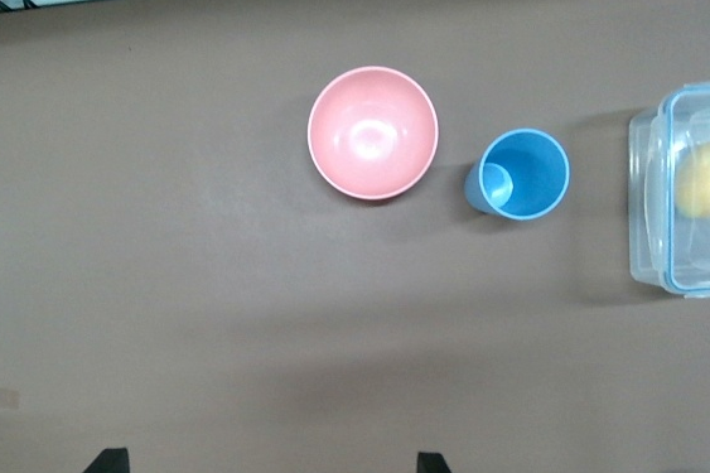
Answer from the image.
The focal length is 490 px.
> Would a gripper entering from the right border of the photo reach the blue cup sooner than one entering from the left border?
yes
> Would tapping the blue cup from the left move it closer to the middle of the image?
no
